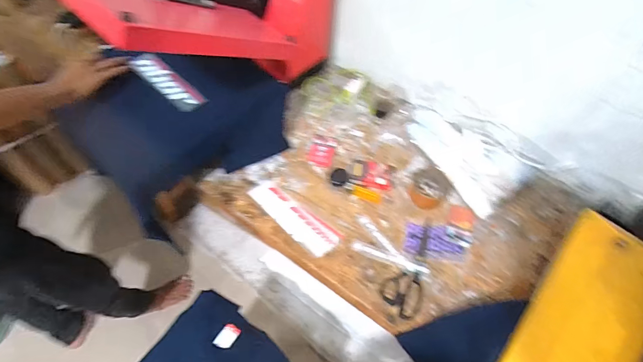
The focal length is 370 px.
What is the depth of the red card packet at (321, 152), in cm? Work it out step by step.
Opposite edges: (326, 136), (316, 166)
True span ≈ 7.6 cm
Span in pixels = √((326 − 316)² + (166 − 136)²) = 32 px
Distance = focal length × true span / span in pixels = 370 × 7.6 / 32 = 87.9 cm
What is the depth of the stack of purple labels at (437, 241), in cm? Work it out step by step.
Opposite edges: (404, 237), (471, 244)
True span ≈ 14.1 cm
Span in pixels = √((471 − 404)² + (244 − 237)²) = 67 px
Distance = focal length × true span / span in pixels = 370 × 14.1 / 67 = 77.9 cm
